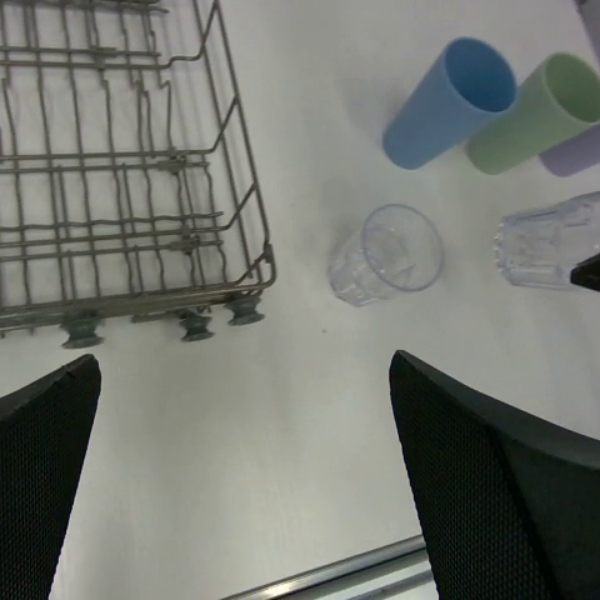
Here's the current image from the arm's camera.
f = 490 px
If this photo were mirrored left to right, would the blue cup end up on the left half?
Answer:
yes
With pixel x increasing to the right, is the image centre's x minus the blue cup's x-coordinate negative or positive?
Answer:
negative
